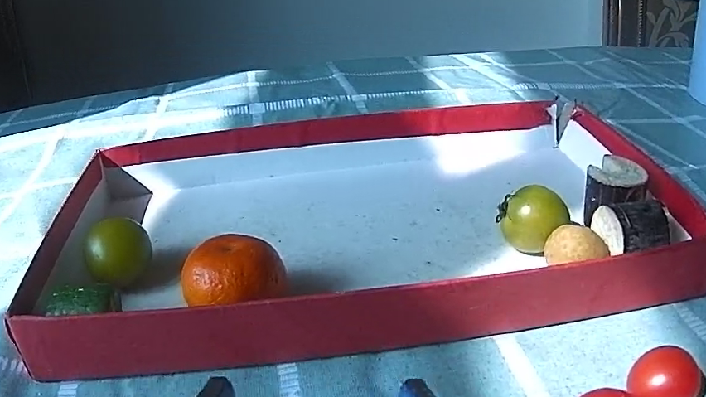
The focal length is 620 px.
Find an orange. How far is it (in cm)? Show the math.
Location: (230, 267)
Endpoints: (182, 273), (282, 262)
Span in the image = √((282 − 182)² + (273 − 262)²) = 101 px
Actual span ≈ 4.2 cm
Depth = focal length × actual span ÷ span in the image = 620 × 4.2 ÷ 101 = 25.8 cm
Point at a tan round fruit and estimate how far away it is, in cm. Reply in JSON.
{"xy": [571, 241], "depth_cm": 26.1}
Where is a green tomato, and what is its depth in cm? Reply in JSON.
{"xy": [534, 211], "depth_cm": 28.1}
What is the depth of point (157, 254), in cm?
32.0
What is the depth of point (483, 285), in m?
0.23
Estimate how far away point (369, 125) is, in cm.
39.5
